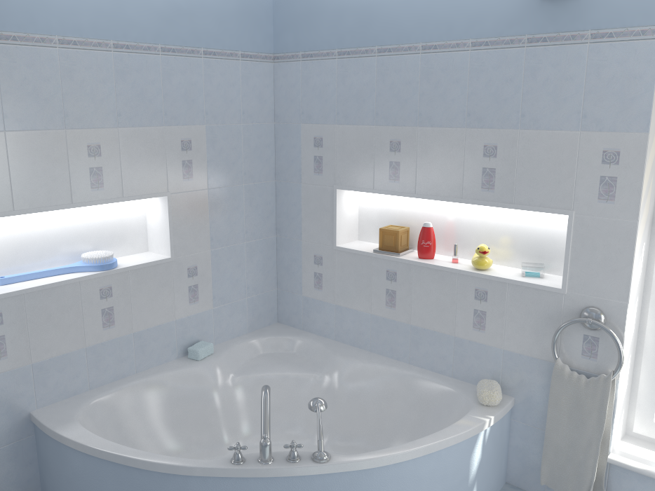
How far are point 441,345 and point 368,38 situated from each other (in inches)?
61.6

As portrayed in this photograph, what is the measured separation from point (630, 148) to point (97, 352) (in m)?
2.47

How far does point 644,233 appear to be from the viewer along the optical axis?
2516mm

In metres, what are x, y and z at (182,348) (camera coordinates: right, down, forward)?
(-0.78, 0.55, 3.32)

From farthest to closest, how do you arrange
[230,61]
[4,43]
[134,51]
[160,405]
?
[230,61] → [160,405] → [134,51] → [4,43]

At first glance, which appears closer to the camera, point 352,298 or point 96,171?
point 96,171

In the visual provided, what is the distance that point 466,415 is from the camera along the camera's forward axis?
273 cm

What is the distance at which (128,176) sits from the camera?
2.92 metres

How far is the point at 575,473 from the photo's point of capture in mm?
2674

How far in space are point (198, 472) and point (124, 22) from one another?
197 cm

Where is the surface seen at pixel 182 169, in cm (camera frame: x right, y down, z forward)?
(-74, -38, 315)

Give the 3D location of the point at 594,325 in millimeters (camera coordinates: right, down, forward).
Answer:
(1097, 329, 2572)

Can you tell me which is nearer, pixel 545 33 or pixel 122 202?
pixel 545 33

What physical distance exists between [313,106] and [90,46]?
1186mm

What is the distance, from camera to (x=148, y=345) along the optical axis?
3147 millimetres

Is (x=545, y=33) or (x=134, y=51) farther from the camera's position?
(x=134, y=51)

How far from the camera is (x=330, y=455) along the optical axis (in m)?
2.38

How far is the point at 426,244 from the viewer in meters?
3.13

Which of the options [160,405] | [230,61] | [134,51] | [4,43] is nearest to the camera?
[4,43]

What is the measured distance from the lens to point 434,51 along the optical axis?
113 inches

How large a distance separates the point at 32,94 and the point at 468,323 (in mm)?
2175

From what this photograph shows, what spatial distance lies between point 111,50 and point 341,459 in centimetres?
201

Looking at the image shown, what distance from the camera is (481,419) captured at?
8.79 ft
